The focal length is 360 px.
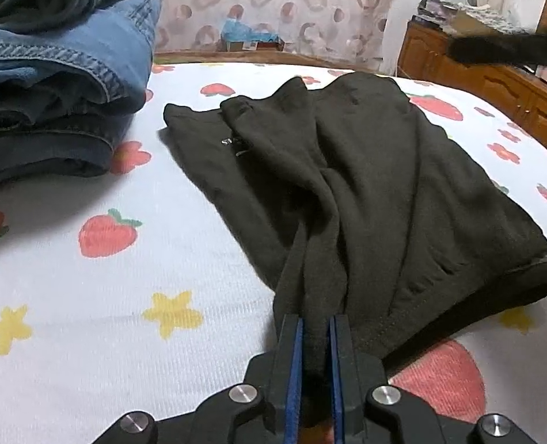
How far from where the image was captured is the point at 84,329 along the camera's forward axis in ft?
0.43

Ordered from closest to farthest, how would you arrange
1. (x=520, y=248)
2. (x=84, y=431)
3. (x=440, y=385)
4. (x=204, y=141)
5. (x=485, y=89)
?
(x=84, y=431) → (x=440, y=385) → (x=520, y=248) → (x=204, y=141) → (x=485, y=89)

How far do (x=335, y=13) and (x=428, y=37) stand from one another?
598 mm

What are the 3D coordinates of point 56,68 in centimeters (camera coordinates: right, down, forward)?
(-11.1, -7.7, 14.2)

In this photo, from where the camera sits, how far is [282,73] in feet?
1.33

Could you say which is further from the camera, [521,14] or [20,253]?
[521,14]

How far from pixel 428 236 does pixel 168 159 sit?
173 mm

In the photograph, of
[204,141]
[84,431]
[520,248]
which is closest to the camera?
[84,431]

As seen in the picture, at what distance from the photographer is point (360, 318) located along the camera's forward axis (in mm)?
138

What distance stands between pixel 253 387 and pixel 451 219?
0.15 m

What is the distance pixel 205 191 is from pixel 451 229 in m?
0.14

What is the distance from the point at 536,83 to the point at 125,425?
184.2 cm

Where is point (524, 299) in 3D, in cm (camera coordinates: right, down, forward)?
(13.8, 4.2, 15.8)

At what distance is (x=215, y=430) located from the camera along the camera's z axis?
6.3 centimetres

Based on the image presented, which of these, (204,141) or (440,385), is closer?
(440,385)

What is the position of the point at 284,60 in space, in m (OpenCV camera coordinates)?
(0.031, -0.677, 1.379)

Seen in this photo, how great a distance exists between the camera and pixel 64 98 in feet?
0.55

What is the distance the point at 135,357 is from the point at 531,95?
5.669 feet

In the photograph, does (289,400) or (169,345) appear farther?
(169,345)

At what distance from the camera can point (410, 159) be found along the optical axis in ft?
0.71

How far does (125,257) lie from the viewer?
0.17m

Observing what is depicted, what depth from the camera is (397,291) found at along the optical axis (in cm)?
14.8

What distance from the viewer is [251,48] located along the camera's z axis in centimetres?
182.8
